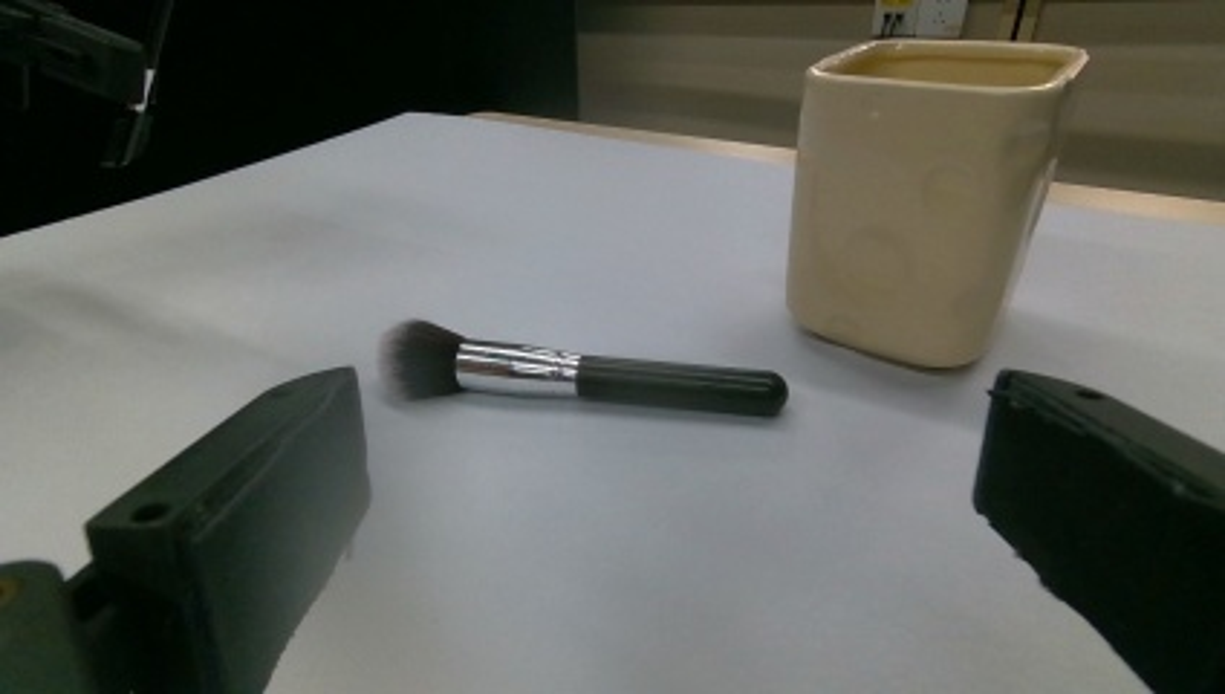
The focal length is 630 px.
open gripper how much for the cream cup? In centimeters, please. 8.3 cm.
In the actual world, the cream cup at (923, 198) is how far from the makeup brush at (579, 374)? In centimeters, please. 13.7 cm.
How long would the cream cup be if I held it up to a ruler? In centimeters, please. 13.1 cm.
